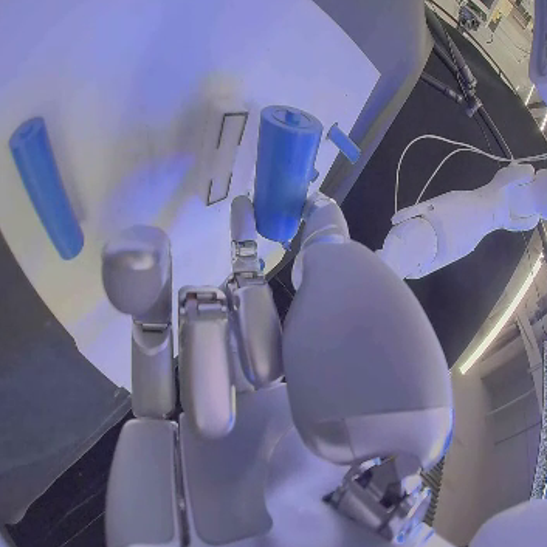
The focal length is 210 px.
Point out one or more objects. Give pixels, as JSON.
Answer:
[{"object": "blue cylinder", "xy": [288, 171]}]

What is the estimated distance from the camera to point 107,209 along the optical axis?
0.281 feet

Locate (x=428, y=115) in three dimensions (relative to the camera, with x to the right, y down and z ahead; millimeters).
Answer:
(498, -410, 481)

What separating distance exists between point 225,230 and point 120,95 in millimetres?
144

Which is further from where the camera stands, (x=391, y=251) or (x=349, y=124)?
(x=391, y=251)

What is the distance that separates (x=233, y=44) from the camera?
0.079 m

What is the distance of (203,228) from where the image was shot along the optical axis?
0.169 meters

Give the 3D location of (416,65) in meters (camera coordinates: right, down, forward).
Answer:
(0.336, -0.399, 0.326)

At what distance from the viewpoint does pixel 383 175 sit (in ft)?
2.159

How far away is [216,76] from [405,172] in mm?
750

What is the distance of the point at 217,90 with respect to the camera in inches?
3.63

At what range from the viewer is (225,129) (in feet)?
0.337

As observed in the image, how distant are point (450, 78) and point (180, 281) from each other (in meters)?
0.852

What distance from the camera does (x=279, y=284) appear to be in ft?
3.548

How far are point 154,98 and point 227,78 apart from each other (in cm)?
4.1

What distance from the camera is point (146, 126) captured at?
7.7cm

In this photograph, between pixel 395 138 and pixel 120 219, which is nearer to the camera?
pixel 120 219

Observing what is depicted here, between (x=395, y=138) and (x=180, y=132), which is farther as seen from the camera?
(x=395, y=138)
